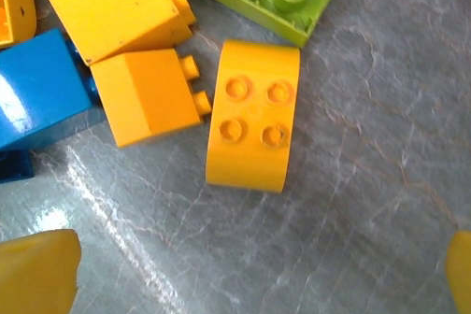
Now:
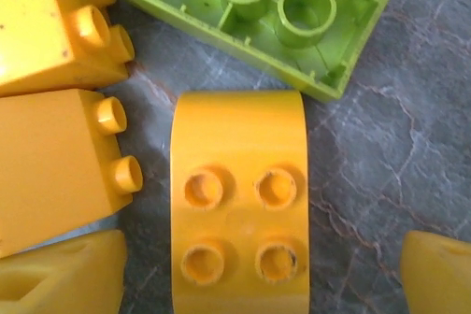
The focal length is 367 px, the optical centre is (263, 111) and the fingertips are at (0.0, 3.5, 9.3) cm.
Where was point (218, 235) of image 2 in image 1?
[240, 116]
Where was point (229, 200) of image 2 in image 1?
[249, 96]
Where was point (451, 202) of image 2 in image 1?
[401, 93]
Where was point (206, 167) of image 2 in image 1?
[238, 76]
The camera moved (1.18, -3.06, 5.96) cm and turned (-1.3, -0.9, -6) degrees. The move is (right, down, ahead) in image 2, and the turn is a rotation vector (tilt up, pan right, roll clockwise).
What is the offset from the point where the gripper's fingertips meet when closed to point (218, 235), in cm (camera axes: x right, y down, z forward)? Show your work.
Match in image 1: (240, 116)
Lens distortion: small
Without the rotation = (240, 116) rotated by (1.3, 0.9, 6) degrees = (246, 106)
Disparity in y = 106 − 235 = -129 px
Pixels from centre = 106 − 111 = -5 px
Depth = (focal length × move down − pixels from centre × move ahead) ÷ disparity = (367 × (-3.06) − (-5) × 5.96) ÷ (-129) = (-1123.02 − (-29.8)) ÷ (-129) = -1093.22 ÷ (-129) = 8.5 cm
Right of the camera = (x − centre x) × depth ÷ focal length = (218 − 263) × 8.5 ÷ 367 = -1.0 cm
Down from the camera = (y − centre y) × depth ÷ focal length = (235 − 111) × 8.5 ÷ 367 = 2.9 cm
From the fingertips = (right, down, depth) − fingertips = (-1.0, 2.9, 8.5) − (0.0, 3.5, 9.3) = (-1.0, -0.6, -0.8) cm
Between the fingers? yes
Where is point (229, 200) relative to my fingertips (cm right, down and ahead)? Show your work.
Match in image 1: (249, 96)
Lens distortion: small
Without the rotation = (249, 96) rotated by (1.3, 0.9, 6) degrees = (257, 87)
Disparity in y = 87 − 200 = -113 px
Pixels from centre = 87 − 111 = -24 px
Depth = (focal length × move down − pixels from centre × move ahead) ÷ disparity = (367 × (-3.06) − (-24) × 5.96) ÷ (-113) = (-1123.02 − (-143.04)) ÷ (-113) = -979.98 ÷ (-113) = 8.7 cm
Right of the camera = (x − centre x) × depth ÷ focal length = (229 − 263) × 8.7 ÷ 367 = -0.8 cm
Down from the camera = (y − centre y) × depth ÷ focal length = (200 − 111) × 8.7 ÷ 367 = 2.1 cm
From the fingertips = (right, down, depth) − fingertips = (-0.8, 2.1, 8.7) − (0.0, 3.5, 9.3) = (-0.8, -1.4, -0.6) cm
Between the fingers? maybe
